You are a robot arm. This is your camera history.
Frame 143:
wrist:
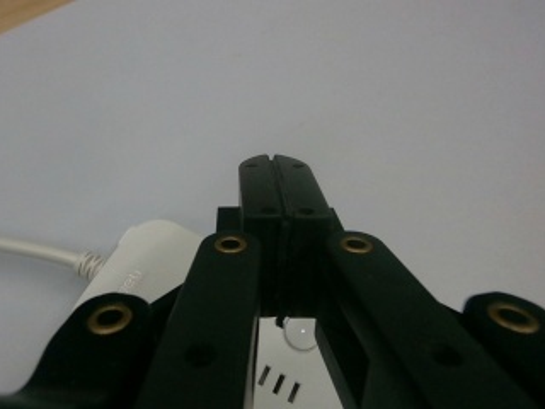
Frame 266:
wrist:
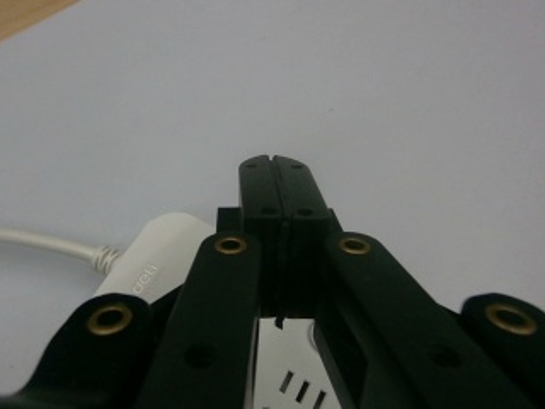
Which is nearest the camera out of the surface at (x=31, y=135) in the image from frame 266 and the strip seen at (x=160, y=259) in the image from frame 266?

strip seen at (x=160, y=259) in the image from frame 266

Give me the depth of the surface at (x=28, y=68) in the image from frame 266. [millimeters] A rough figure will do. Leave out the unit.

251

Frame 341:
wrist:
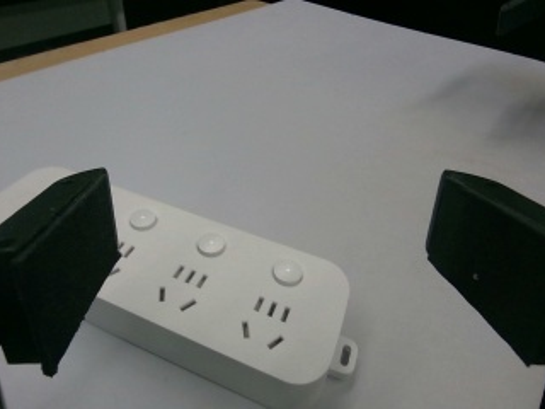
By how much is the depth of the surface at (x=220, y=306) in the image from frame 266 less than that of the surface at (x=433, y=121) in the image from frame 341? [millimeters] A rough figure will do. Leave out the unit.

320

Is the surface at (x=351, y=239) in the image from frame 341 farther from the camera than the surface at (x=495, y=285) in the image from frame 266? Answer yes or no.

yes

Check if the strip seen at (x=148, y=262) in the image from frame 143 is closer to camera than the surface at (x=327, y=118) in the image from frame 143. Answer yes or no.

yes

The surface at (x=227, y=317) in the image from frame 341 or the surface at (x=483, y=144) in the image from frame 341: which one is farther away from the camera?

surface at (x=483, y=144) in the image from frame 341

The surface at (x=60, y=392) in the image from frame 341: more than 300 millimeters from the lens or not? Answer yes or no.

no

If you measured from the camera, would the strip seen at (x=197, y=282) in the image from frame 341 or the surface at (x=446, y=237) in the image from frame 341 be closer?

surface at (x=446, y=237) in the image from frame 341

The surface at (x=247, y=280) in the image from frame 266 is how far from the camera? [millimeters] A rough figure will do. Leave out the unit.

67

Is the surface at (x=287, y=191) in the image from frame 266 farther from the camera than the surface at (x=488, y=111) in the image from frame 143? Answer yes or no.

no

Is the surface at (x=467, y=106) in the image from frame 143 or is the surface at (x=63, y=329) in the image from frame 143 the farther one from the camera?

surface at (x=467, y=106) in the image from frame 143

